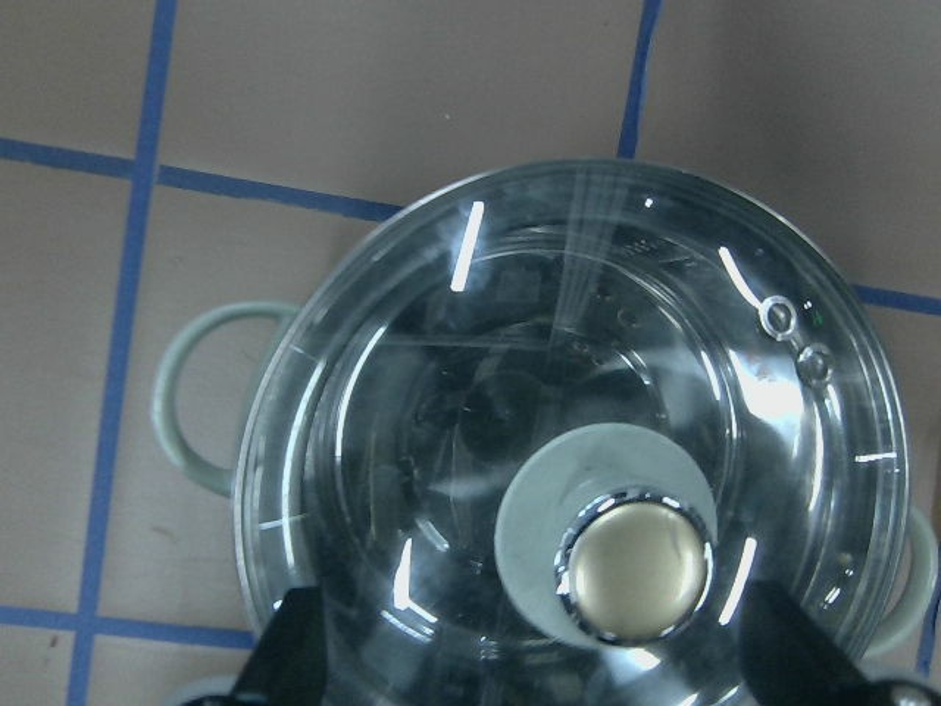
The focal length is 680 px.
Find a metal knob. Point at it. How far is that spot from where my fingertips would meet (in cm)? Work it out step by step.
Where the fingertips would meet: at (527, 599), depth ≈ 16.0 cm
Metal knob: at (635, 567), depth ≈ 18.5 cm
Forward = object depth - fingertip depth = 18.5 - 16.0 = 2.5 cm
Right of the fingertips ≈ 3.1 cm
Down from the fingertips ≈ 0.0 cm
Total distance = √(forward² + right² + down²) = √(2.5² + 3.1² + 0.0²) = 4.0 cm
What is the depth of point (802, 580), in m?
0.267
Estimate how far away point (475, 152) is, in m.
0.360
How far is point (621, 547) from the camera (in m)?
0.184
